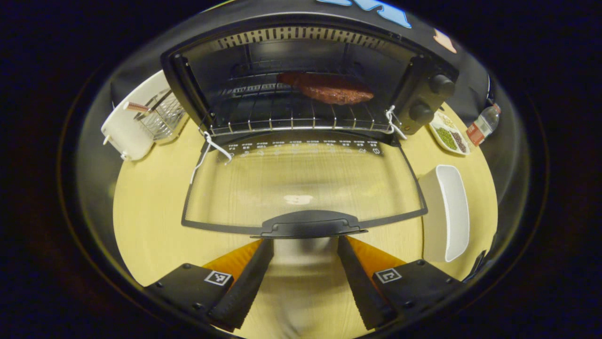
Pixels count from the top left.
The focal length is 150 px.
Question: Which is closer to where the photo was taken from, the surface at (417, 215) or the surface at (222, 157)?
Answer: the surface at (417, 215)

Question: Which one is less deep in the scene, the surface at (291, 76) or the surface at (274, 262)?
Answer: the surface at (274, 262)

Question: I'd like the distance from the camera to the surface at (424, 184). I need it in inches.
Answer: 6.2 inches

